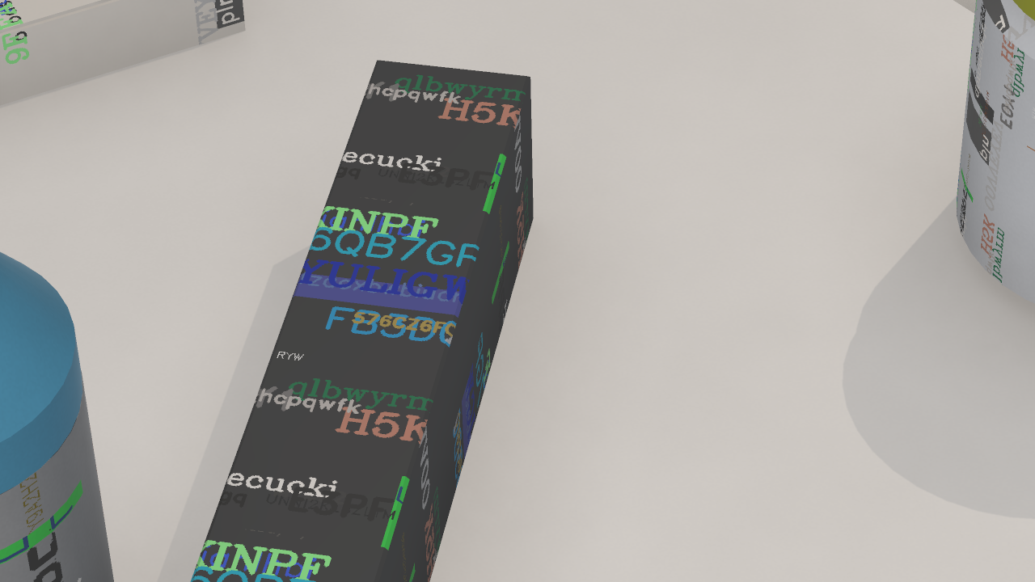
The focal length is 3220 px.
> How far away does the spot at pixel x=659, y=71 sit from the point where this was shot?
Measured from the camera, the spot at pixel x=659, y=71 is 85.0 centimeters away.
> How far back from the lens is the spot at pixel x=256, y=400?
From the lens, the spot at pixel x=256, y=400 is about 69.6 centimeters away.
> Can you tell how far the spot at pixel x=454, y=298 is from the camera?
The image puts the spot at pixel x=454, y=298 at a depth of 71.8 centimeters.
